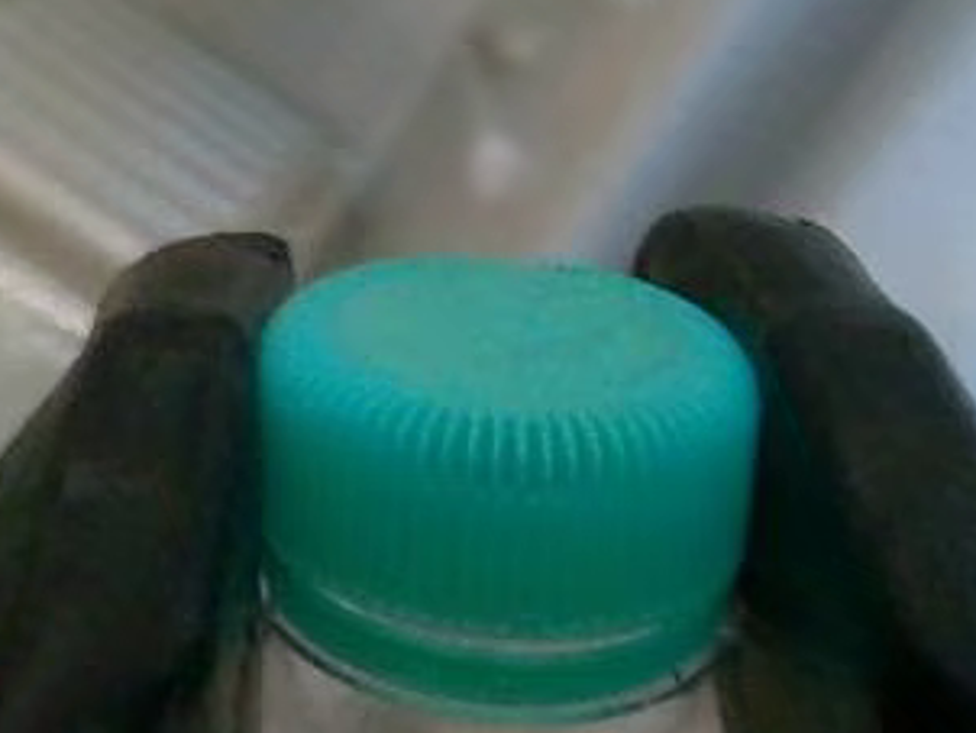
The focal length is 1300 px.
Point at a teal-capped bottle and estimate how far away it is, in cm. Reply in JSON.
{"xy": [509, 434], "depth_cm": 6.9}
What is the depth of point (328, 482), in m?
0.072
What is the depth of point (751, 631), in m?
0.075
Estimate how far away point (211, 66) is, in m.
0.579
